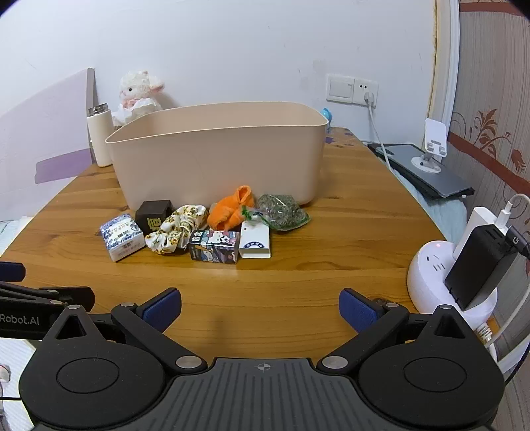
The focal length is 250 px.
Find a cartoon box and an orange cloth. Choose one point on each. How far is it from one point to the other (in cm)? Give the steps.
Cartoon box: at (208, 246), depth: about 24.4 cm
Orange cloth: at (225, 216), depth: about 27.2 cm
Offset in the image plane: about 3.4 cm
Depth offset = 27.2 - 24.4 = 2.8 cm
Total distance = sqrt(offset in the image plane^2 + depth offset^2) = sqrt(3.4^2 + 2.8^2) = 4.4 cm
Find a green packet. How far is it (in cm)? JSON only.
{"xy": [278, 211], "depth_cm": 28.7}
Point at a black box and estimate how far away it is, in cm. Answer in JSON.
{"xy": [151, 213], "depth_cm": 27.6}
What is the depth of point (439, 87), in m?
0.590
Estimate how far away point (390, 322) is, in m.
0.076
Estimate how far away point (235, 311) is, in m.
0.209
